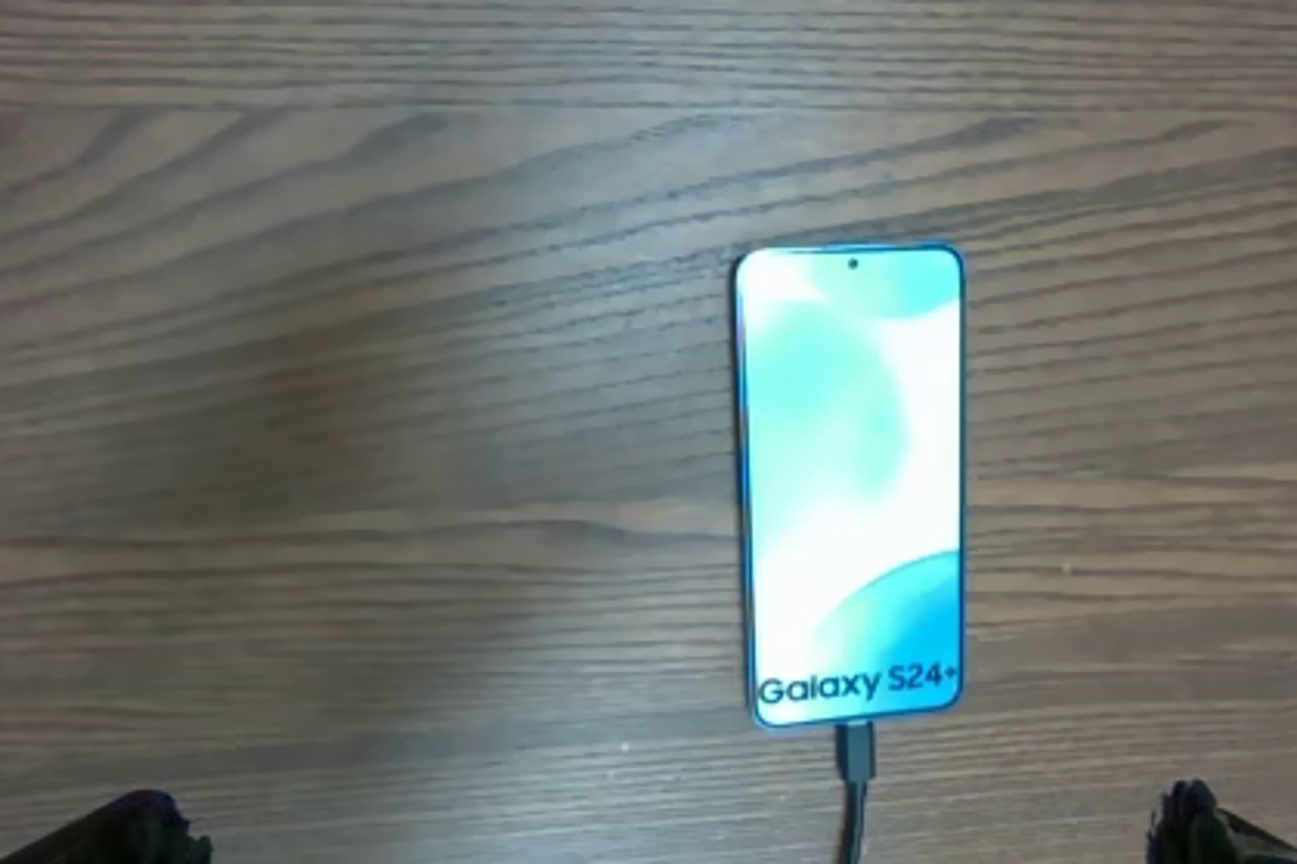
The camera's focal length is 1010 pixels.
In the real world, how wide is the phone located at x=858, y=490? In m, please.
0.075 m
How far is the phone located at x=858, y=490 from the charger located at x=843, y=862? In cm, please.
13.7 cm
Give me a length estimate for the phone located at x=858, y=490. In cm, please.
15.6 cm
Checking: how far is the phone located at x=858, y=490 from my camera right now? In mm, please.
331 mm
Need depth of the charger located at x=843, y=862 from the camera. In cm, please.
36.2 cm
